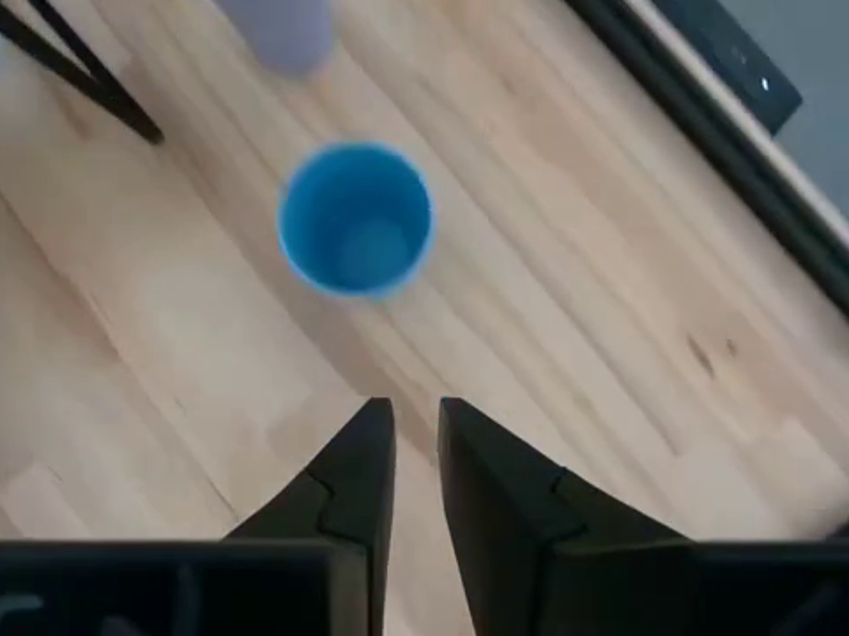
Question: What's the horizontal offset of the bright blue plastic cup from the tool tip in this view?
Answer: Relative to the jaws, the side-to-side position of the bright blue plastic cup is 19 mm left.

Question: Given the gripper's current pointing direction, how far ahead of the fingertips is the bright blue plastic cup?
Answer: Projected onto the approach axis, the distance from the fingertips to the bright blue plastic cup comes to 287 mm.

